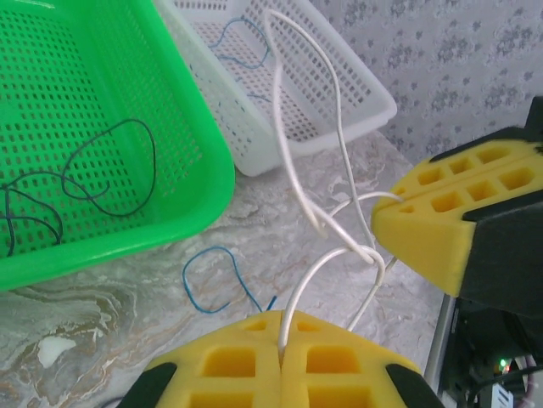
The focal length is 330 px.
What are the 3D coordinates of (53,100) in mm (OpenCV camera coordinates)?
(-213, -99, 316)

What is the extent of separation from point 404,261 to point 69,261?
0.164 metres

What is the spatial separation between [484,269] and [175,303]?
0.238m

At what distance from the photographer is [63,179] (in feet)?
0.911

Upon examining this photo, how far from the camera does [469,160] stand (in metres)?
0.134

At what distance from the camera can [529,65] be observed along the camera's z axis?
0.523 m

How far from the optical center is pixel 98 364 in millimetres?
234

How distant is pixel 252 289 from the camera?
32.5 centimetres

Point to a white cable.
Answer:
[284,153]

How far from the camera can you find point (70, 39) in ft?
1.198

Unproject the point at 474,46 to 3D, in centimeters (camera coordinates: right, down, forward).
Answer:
(33.0, -26.2, 54.6)

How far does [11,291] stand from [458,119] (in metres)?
0.684

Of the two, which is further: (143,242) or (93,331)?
(93,331)

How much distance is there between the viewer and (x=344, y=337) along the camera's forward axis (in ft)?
0.241

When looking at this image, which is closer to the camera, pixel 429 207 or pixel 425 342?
pixel 429 207

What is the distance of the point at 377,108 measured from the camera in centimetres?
46.7

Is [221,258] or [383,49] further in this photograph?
[383,49]

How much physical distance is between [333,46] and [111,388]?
484 mm
